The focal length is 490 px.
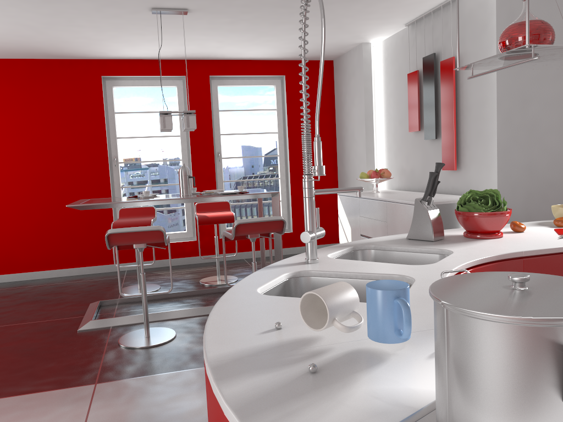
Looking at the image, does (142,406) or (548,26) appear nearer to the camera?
(548,26)

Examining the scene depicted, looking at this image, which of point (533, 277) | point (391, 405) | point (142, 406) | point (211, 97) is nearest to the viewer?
point (533, 277)

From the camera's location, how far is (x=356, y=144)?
6.07m

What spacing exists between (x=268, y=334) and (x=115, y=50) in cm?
525

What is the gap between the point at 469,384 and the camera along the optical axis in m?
0.49

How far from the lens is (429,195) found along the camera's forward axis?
2.06 meters

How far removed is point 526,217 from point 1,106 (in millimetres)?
5578

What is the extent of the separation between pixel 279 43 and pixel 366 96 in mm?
1202

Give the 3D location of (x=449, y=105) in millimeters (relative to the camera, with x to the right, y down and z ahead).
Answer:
(1512, -953, 4388)

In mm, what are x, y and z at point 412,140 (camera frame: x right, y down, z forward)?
(1390, -743, 5167)

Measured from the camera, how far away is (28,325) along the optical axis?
406 centimetres

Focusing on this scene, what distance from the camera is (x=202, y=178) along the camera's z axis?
6294mm

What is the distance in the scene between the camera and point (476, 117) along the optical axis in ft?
13.5

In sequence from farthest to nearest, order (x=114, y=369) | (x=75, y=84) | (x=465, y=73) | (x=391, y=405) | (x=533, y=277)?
(x=75, y=84), (x=465, y=73), (x=114, y=369), (x=391, y=405), (x=533, y=277)

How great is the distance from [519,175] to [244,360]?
10.1ft

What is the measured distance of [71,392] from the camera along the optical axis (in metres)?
2.78

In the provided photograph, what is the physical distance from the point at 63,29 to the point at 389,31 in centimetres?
329

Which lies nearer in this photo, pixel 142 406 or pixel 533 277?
pixel 533 277

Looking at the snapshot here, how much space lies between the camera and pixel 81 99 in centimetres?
585

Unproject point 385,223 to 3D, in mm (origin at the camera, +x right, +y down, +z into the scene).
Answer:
(939, 112, 4420)

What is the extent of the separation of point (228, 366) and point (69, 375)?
2.58 metres

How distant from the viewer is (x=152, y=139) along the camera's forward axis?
245 inches

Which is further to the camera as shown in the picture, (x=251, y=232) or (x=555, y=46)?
(x=251, y=232)
